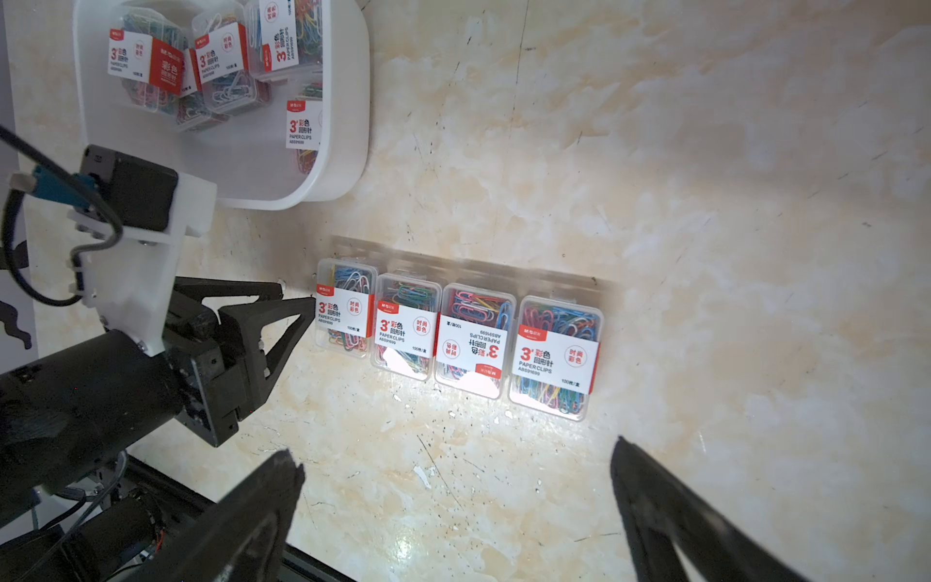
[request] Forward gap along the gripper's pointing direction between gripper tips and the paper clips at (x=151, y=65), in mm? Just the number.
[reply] 233
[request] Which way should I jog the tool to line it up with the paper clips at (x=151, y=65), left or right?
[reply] left
